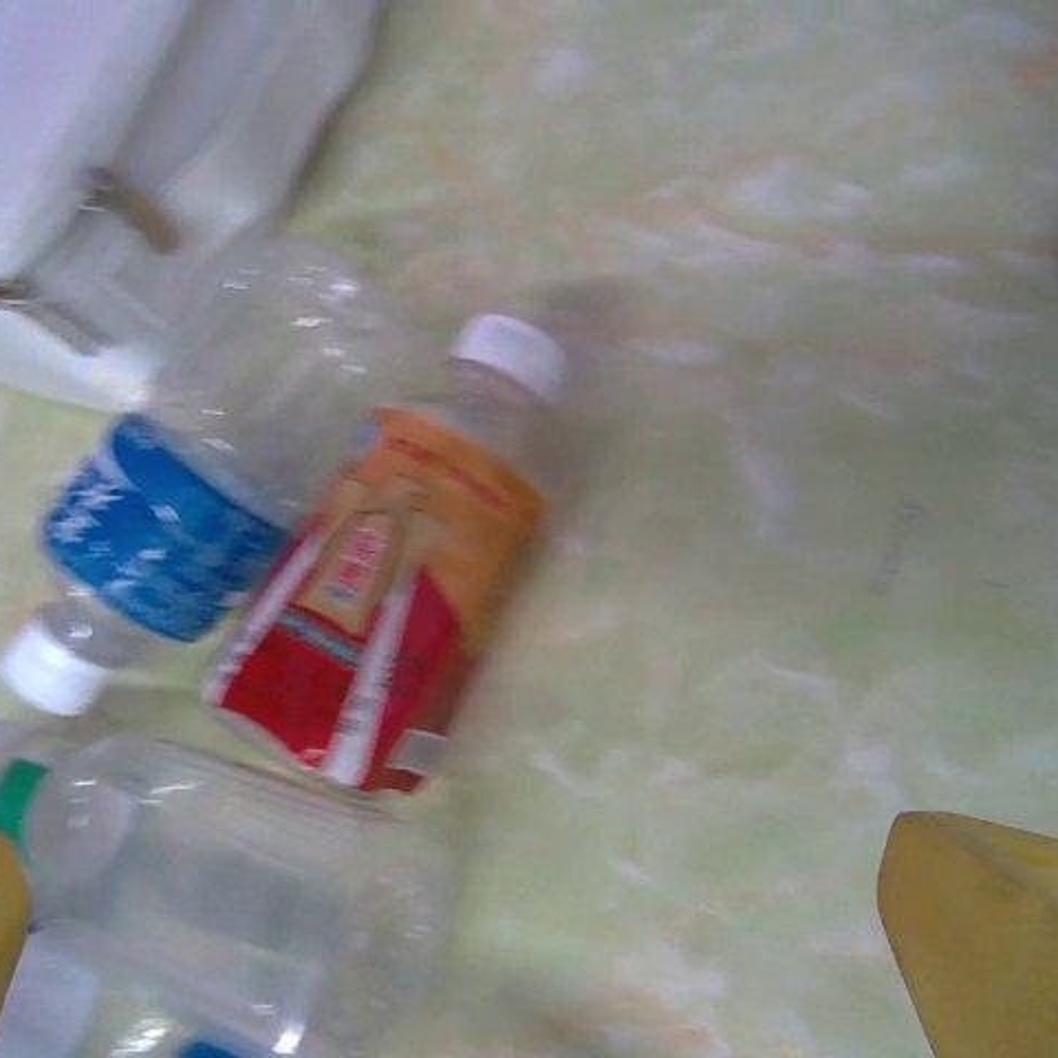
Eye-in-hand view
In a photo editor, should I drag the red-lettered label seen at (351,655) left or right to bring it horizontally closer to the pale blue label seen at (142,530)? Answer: left
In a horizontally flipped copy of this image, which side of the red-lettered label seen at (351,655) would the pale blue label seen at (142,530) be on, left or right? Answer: right
